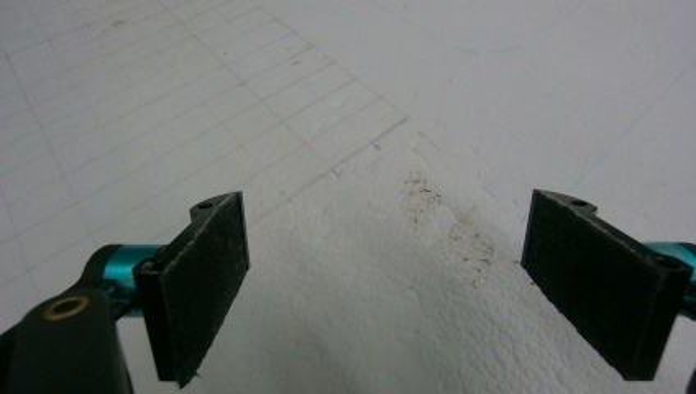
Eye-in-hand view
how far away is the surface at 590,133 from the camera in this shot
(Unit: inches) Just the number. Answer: 6.6
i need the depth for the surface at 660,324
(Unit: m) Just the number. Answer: 0.063
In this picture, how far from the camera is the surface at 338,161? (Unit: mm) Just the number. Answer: 164
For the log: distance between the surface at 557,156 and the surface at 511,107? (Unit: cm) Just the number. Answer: 3.5
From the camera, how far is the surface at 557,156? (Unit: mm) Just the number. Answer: 162
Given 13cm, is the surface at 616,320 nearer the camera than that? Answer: yes
